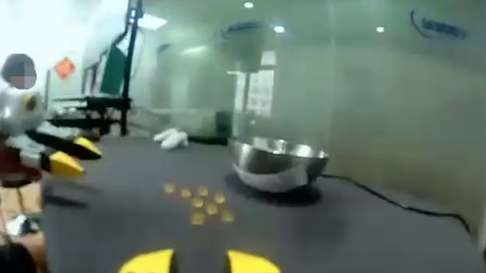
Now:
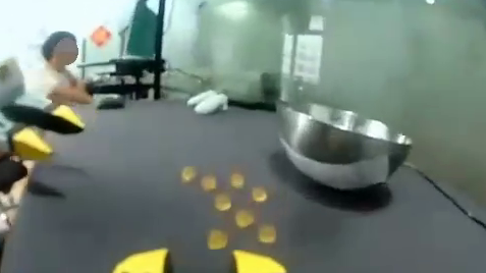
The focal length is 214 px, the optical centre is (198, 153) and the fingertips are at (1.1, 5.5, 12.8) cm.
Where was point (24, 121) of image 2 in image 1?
[52, 146]
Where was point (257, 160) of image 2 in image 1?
[216, 180]
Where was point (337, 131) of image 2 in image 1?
[273, 155]
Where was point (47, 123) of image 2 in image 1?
[69, 150]
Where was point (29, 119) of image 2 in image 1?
[53, 145]
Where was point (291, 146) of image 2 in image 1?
[239, 167]
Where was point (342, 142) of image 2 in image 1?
[276, 161]
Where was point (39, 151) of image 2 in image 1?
[74, 168]
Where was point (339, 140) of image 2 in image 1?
[274, 160]
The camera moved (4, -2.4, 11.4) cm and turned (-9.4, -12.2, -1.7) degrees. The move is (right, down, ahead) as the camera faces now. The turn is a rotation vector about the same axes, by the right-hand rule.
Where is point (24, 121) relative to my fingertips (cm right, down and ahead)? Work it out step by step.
Same point in image 1: (52, 146)
Lens distortion: too large to triangulate
Estimated depth ≈ 20.0 cm
Right of the camera ≈ -21.8 cm
Down from the camera ≈ -4.0 cm
Offset = (right, down, depth) − fingertips = (-21.8, -4.0, 20.0) − (1.1, 5.5, 12.8) = (-22.9, -9.5, 7.2) cm
Between the fingers? no
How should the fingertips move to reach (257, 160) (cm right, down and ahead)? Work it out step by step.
Same point in image 1: (216, 180)
Lens distortion: small
Without the rotation = (216, 180) rotated by (9.4, 12.2, 1.7) degrees = (263, 146)
Disparity in y = 146 − 160 = -14 px
Pixels from centre = 146 − 153 = -7 px
Depth = (focal length × move down − pixels from centre × move ahead) / disparity = (214 × (-2.4) − (-7) × 11.4) / (-14) = (-513.6 − (-79.8)) / (-14) = -433.8 / (-14) = 31.0 cm
Right of the camera ≈ 8.7 cm
Down from the camera ≈ 1.0 cm
Offset = (right, down, depth) − fingertips = (8.7, 1.0, 31.0) − (1.1, 5.5, 12.8) = (7.6, -4.5, 18.2) cm
Between the fingers? no
